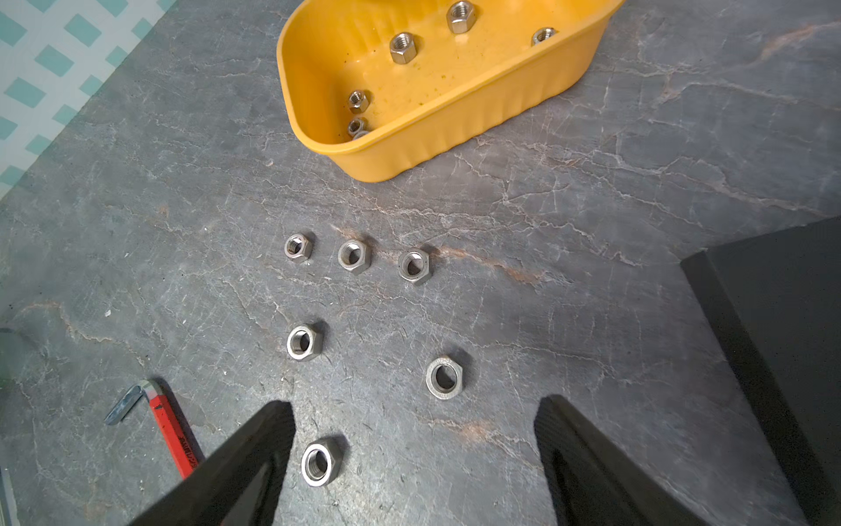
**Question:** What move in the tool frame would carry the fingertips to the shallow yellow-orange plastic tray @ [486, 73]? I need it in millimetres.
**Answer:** right 45 mm, up 101 mm and forward 158 mm

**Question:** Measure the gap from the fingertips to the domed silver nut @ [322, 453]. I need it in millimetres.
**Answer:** about 153 mm

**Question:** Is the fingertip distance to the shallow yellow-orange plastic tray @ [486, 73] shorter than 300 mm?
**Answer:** yep

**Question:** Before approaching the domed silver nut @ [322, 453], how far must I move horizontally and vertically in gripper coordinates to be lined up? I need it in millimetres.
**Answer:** left 66 mm and down 121 mm

